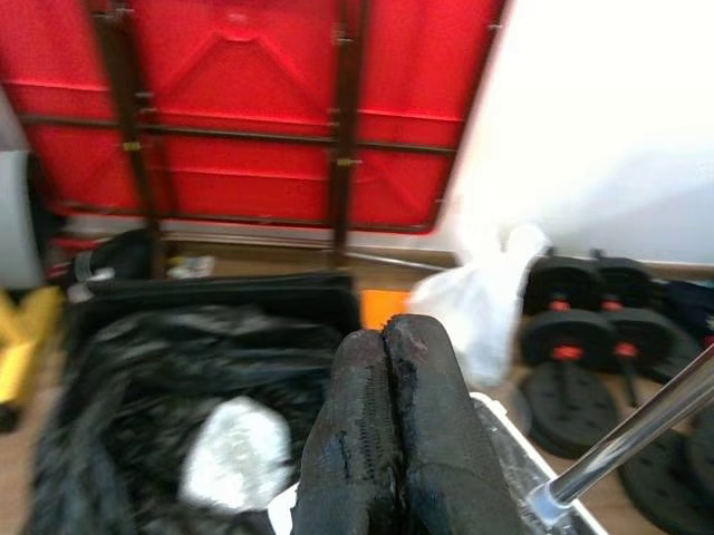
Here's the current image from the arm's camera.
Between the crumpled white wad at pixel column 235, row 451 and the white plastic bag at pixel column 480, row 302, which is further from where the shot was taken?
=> white plastic bag
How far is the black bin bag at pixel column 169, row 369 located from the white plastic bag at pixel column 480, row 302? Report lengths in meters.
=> 0.62
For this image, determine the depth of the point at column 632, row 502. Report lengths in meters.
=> 0.88
